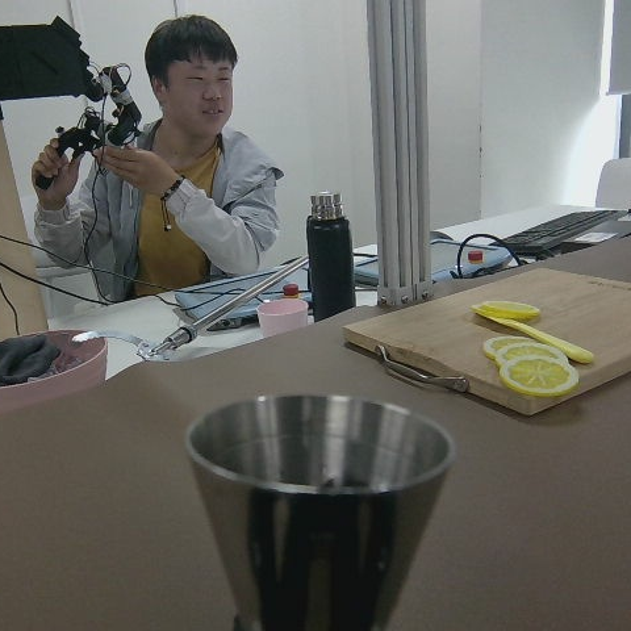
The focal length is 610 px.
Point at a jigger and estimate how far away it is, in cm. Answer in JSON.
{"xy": [309, 489], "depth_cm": 15.6}
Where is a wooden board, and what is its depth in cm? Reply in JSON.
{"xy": [621, 321], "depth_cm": 60.1}
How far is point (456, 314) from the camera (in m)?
0.664
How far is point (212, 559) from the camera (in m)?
0.359
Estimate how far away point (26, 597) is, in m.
0.344
